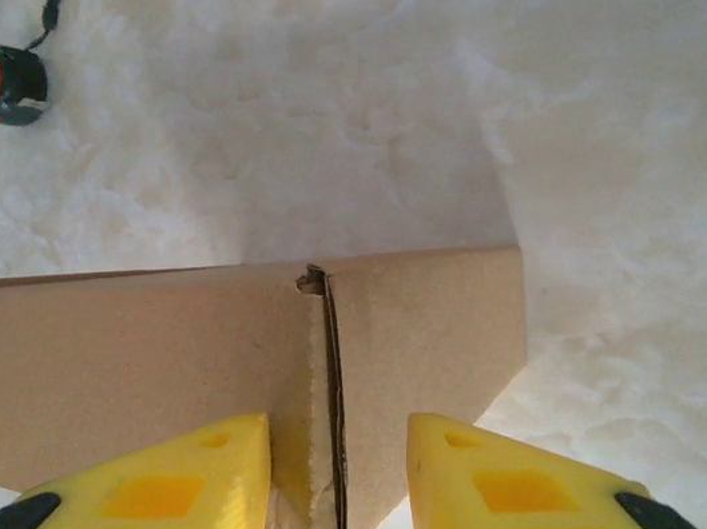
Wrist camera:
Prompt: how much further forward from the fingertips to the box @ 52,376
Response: 3.4 centimetres

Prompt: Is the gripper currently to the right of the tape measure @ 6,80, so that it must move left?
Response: yep

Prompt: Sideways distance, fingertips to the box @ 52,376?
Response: left 7.1 centimetres

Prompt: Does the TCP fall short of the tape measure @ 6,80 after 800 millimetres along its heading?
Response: nope

